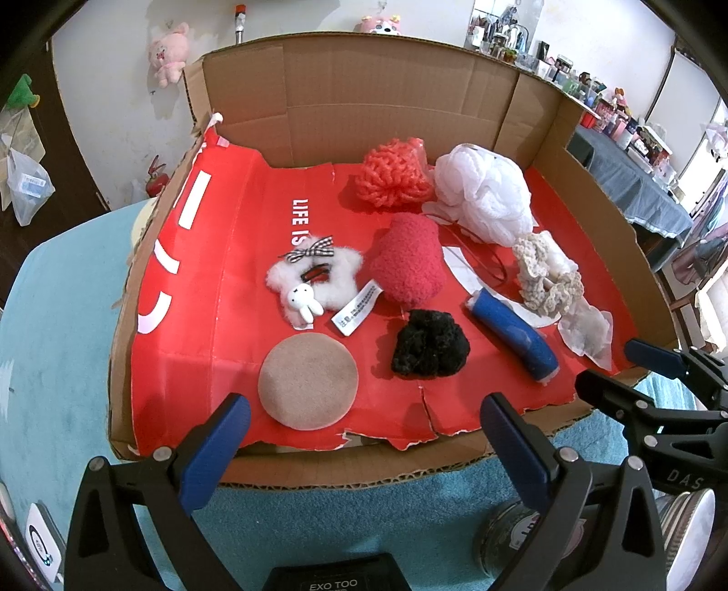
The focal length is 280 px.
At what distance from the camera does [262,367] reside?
0.142 meters

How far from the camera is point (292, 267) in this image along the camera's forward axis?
168mm

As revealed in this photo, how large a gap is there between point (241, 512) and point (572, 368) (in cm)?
23.9

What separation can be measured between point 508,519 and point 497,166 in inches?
8.84

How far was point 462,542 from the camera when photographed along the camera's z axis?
11.4 cm

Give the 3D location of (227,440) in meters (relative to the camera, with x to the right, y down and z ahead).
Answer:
(-0.049, 0.045, 0.084)

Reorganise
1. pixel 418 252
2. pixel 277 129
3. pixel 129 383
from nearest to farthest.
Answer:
pixel 129 383 < pixel 418 252 < pixel 277 129

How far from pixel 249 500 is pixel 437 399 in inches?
4.74

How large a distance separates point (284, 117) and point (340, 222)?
115 mm

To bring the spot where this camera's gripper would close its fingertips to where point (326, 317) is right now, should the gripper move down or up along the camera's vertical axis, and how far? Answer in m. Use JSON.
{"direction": "up", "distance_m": 0.033}

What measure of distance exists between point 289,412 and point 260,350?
4.3 cm

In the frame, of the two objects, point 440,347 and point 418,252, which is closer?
point 440,347

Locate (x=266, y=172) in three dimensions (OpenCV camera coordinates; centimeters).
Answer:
(-9.3, -13.6, 22.8)

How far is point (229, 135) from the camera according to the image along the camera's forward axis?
0.637 feet

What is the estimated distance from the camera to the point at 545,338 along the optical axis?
176mm

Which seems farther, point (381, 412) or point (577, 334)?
point (577, 334)

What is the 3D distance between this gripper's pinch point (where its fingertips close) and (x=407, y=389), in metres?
0.033

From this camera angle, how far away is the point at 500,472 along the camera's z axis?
13.5 cm

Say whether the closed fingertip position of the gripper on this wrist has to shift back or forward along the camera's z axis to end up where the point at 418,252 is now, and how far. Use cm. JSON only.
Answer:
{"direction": "forward", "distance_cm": 2.7}

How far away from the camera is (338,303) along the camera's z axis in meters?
0.165

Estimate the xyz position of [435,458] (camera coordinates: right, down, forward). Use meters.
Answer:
(0.031, 0.062, 0.108)

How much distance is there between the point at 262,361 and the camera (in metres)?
0.153

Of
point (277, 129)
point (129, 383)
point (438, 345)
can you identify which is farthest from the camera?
point (277, 129)

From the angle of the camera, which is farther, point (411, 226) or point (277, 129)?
point (277, 129)

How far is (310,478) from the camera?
9.9 centimetres

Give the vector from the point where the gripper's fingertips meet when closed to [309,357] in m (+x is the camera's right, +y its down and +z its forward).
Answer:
(-0.030, -0.012, 0.018)

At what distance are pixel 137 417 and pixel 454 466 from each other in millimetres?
137
